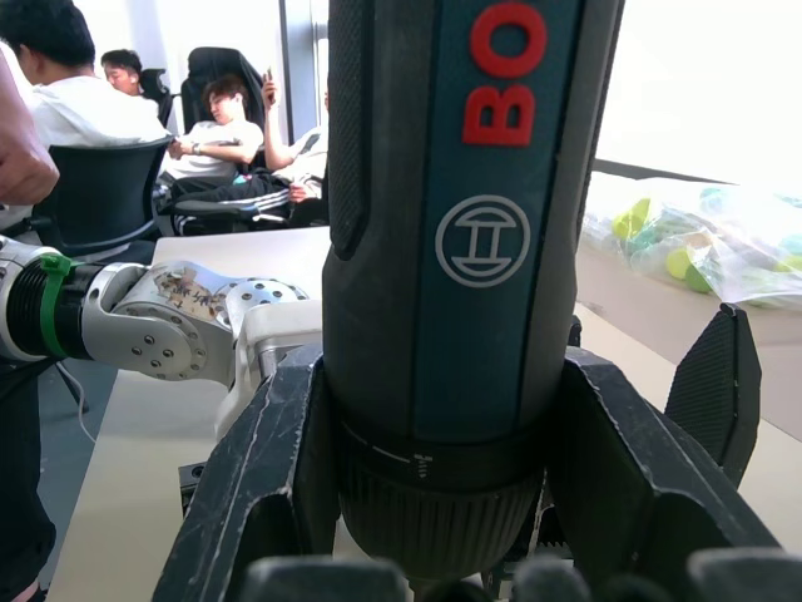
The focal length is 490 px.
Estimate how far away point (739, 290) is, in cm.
42.5
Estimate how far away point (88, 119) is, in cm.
125.2
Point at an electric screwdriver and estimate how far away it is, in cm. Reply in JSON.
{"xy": [466, 100], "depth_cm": 5.6}
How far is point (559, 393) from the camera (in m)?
0.078
